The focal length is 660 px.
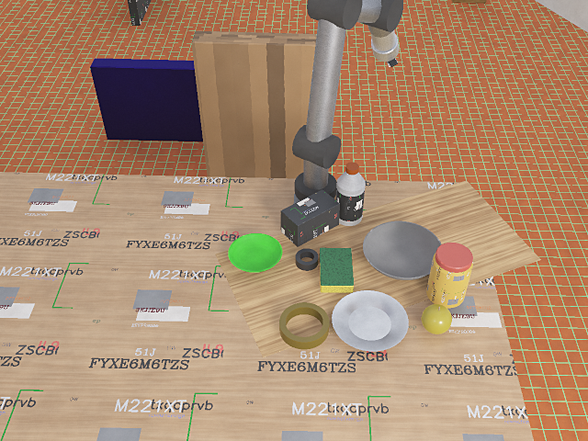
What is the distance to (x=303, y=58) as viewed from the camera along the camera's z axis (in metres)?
2.47

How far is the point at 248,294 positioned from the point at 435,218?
19.65 inches

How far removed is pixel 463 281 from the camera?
132.7 centimetres

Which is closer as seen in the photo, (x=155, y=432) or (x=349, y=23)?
(x=155, y=432)

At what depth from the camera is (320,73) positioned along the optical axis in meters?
1.43

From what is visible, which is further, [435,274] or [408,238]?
[408,238]

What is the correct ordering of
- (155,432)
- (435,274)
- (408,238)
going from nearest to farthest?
(155,432), (435,274), (408,238)

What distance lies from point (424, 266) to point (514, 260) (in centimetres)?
21.3

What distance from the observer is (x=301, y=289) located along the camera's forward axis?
1.42m

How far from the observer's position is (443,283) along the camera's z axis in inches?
52.48

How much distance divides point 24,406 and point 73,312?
22.0cm

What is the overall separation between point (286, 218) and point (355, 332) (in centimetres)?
31.8

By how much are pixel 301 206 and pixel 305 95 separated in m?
1.15

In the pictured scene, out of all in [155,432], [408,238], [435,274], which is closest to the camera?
[155,432]

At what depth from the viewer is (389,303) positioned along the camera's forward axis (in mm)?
1379

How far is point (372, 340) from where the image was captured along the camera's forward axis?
4.332 feet

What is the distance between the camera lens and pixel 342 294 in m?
1.41

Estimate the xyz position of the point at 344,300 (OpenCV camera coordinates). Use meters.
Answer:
(0.107, 0.169, 1.383)

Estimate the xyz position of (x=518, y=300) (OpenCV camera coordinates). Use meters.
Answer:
(0.863, 0.309, 2.506)

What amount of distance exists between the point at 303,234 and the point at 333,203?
10.1cm

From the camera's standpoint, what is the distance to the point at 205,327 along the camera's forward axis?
4.437 feet

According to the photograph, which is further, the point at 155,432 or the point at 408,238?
the point at 408,238

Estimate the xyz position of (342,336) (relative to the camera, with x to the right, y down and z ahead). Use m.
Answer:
(0.096, 0.232, 1.315)
